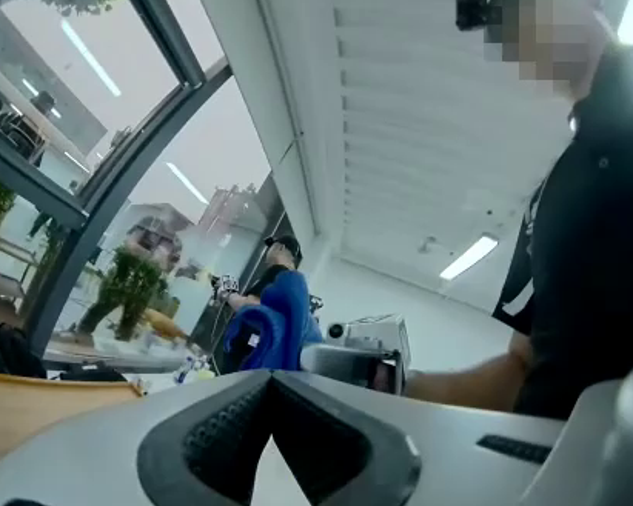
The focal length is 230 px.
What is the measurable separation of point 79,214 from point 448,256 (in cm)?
372.3

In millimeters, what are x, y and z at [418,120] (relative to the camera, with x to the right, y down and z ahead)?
(866, -1072, 1767)

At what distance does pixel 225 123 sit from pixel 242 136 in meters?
0.187

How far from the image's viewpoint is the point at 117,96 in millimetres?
592

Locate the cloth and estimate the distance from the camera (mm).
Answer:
[271, 326], 147 mm

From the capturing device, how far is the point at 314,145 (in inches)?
78.99

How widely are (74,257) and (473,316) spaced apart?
487.5 centimetres

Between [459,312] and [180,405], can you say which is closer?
[180,405]

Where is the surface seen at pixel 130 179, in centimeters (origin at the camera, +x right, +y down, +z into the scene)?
(-71.5, -30.4, 70.7)

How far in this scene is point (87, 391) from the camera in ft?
1.135

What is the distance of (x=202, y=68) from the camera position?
0.876 m

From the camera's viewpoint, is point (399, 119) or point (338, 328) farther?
point (399, 119)

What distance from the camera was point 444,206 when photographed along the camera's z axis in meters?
2.468

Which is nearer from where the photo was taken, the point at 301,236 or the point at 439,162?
the point at 439,162

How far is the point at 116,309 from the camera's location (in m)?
0.909

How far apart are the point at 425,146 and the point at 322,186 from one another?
42.63 inches

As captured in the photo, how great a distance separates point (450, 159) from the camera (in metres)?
1.956

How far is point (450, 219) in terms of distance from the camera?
2589mm
